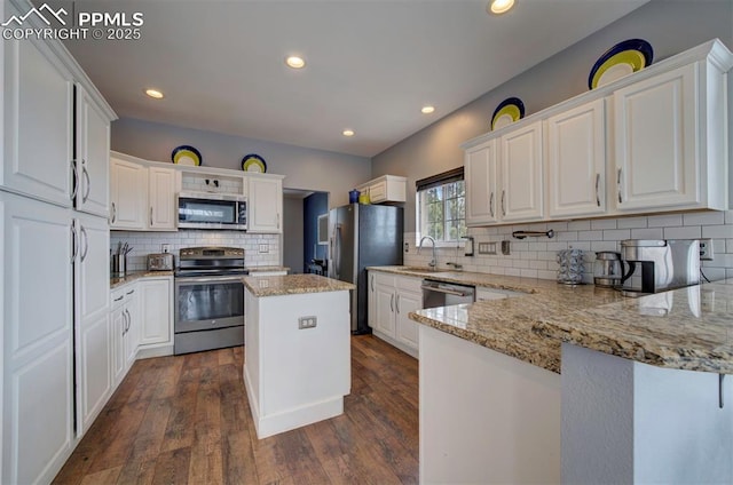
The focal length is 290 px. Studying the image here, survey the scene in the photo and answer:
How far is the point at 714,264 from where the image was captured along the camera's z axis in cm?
164

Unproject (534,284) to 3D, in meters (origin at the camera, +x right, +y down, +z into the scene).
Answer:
(1.25, 0.31, 2.17)

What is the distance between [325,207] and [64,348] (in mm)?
4734

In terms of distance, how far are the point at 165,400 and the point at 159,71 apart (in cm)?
276

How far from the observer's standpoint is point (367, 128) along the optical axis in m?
3.85

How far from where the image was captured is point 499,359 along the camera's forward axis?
819mm

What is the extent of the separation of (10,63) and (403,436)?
2.56m

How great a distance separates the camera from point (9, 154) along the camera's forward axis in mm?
1128

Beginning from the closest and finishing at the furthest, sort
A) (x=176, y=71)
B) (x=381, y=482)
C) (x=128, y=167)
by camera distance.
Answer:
1. (x=381, y=482)
2. (x=176, y=71)
3. (x=128, y=167)

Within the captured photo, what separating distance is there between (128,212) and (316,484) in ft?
10.6

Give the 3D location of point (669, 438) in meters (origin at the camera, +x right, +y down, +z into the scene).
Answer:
(0.55, 0.36, 0.53)

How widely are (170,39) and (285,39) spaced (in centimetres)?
87

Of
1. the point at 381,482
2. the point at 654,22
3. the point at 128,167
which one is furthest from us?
the point at 128,167

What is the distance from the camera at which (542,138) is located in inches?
86.8

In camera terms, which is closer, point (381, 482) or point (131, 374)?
point (381, 482)

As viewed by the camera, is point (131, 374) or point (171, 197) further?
point (171, 197)

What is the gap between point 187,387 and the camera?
2.43 m

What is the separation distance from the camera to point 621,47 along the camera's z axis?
194 cm

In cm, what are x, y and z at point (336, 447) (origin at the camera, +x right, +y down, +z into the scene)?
(-18, 120, 171)

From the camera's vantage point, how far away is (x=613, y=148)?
182 centimetres

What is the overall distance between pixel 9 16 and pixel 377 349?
133 inches

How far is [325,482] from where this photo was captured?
4.80 feet

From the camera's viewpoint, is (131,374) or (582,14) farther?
(131,374)
